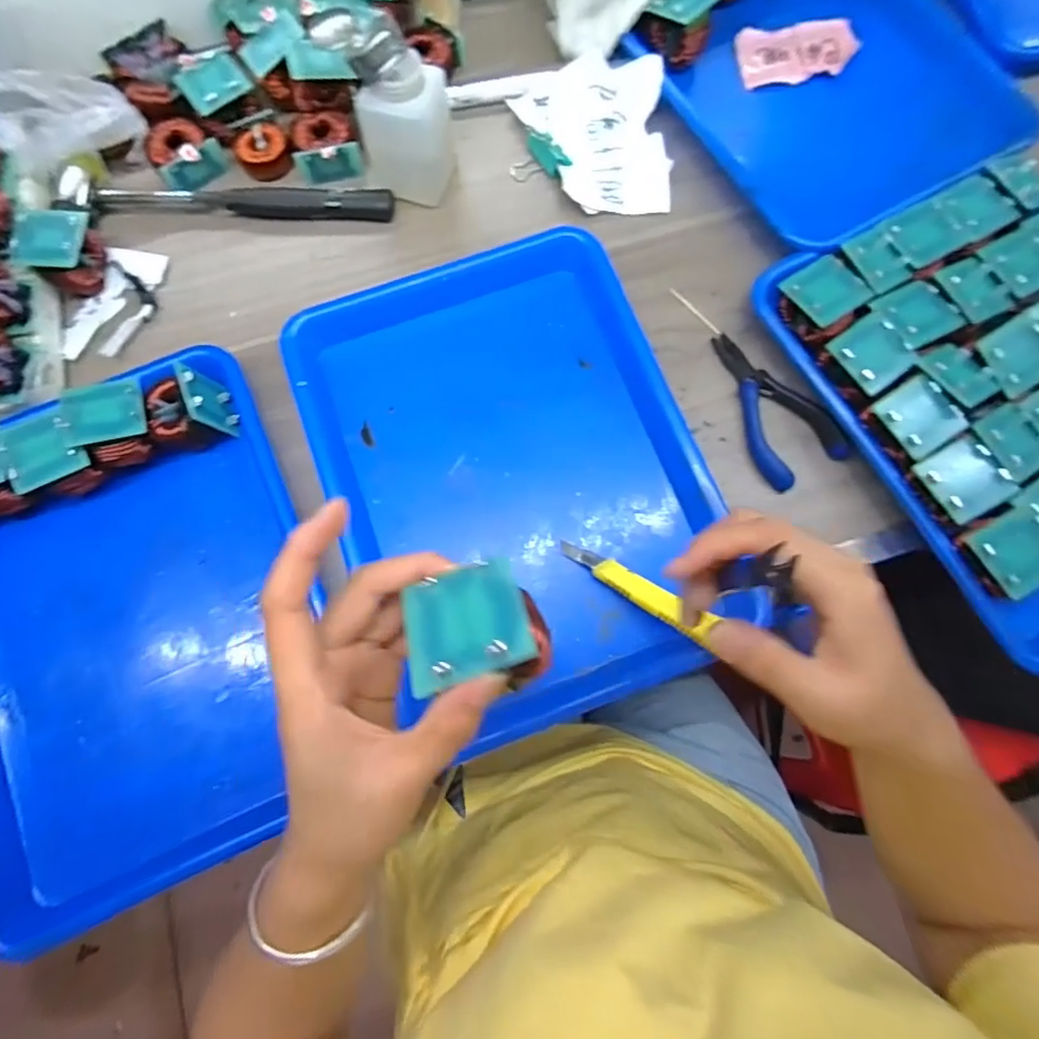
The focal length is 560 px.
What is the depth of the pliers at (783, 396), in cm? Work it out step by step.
Edges: (713, 336), (793, 484)
Physical size across the view ≈ 12.4 cm
Size in pixels = √((793 - 713)² + (484 - 336)²) = 168 px
Depth = focal length · physical size / size in pixels = 560 · 12.4 / 168 = 41.3 cm
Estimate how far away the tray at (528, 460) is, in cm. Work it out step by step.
Edges: (433, 268), (600, 703)
Physical size across the view ≈ 32.9 cm
Size in pixels = √((600 - 433)² + (703 - 268)²) = 466 px
Depth = focal length · physical size / size in pixels = 560 · 32.9 / 466 = 39.5 cm
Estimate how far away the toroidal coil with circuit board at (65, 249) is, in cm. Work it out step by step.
Edges: (10, 256), (108, 256)
Physical size across the view ≈ 7.3 cm
Size in pixels = 108 - 10 = 98 px
Depth = focal length · physical size / size in pixels = 560 · 7.3 / 98 = 41.7 cm
